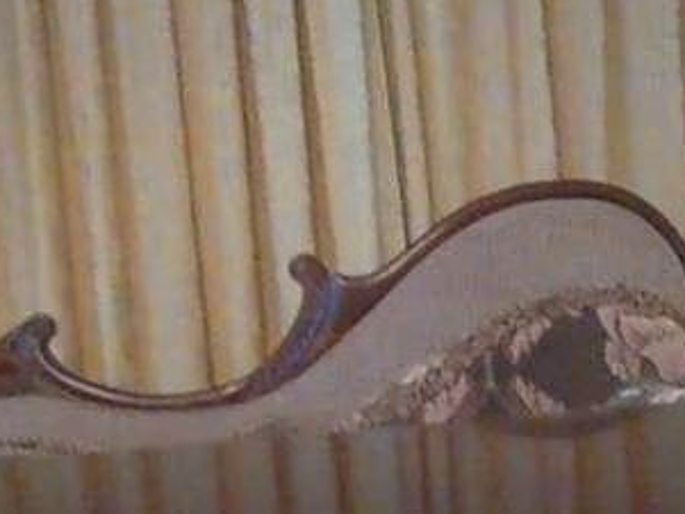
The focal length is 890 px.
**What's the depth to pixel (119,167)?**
In camera coordinates, pixel (119,167) has a depth of 2.390 m.

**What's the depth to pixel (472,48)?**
In camera coordinates, pixel (472,48) has a depth of 2.425 m.

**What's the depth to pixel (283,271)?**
In camera coordinates, pixel (283,271) has a depth of 2.345 m.

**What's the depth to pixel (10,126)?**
In camera coordinates, pixel (10,126) has a depth of 2.400 m.

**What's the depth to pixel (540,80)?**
In camera coordinates, pixel (540,80) has a depth of 2.390 m.

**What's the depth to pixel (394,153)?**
In camera coordinates, pixel (394,153) has a depth of 2.395 m.

